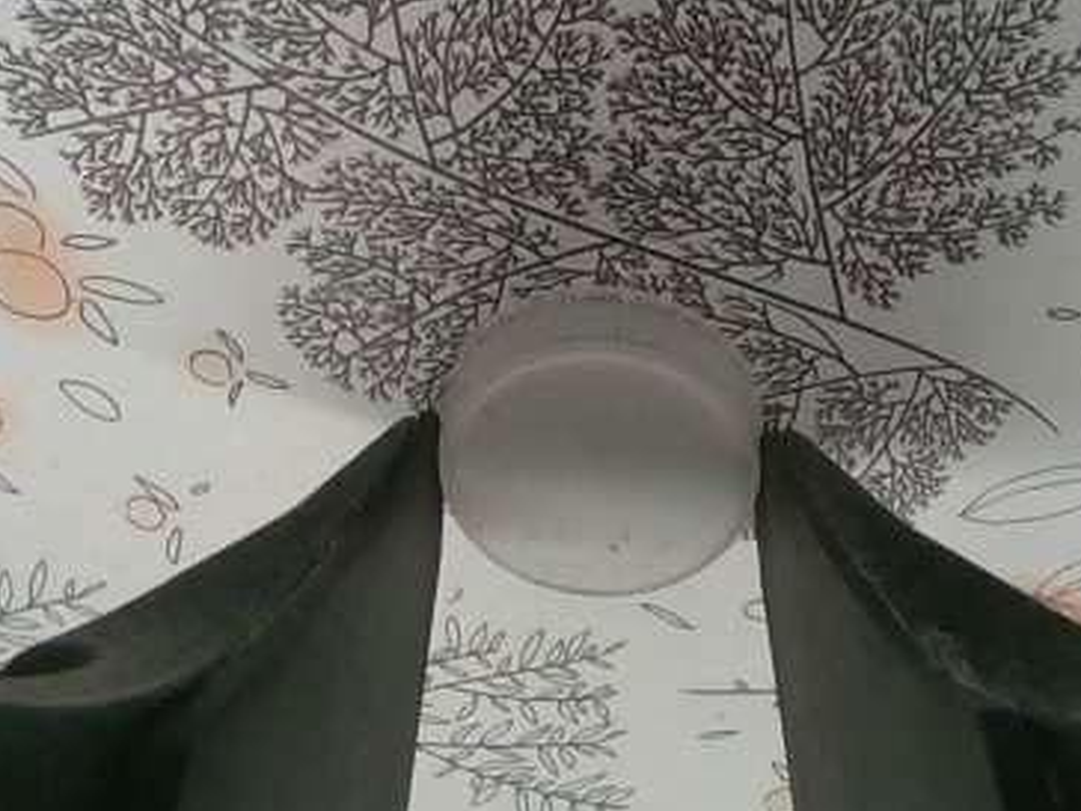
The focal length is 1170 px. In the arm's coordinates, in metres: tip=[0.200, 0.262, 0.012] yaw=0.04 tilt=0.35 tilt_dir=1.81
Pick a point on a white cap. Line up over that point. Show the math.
White cap: pixel (601, 438)
Where the gripper would land: (598, 448)
Error right in the picture ~ 0.001 m
Error up in the picture ~ 0.009 m
Picture right, in the arm's axes = (cos(yaw), sin(yaw)) = (cos(0.04), sin(0.04)) = (0.999, 0.040)
Picture up, in the arm's axes = (-sin(yaw), cos(yaw)) = (-0.040, 0.999)
Move = error right * picture right + error up * picture up = 0.001 * (0.999, 0.040) + 0.009 * (-0.040, 0.999) = (0.001, 0.009) m
Target = tip + move = (0.200, 0.262) + (0.001, 0.009) = (0.201, 0.271) m
Length of the move = sqrt(0.001**2 + 0.009**2) = 0.009 m
Lined up to begin with (within 0.02 m)? 0.009 < 0.02, so yes
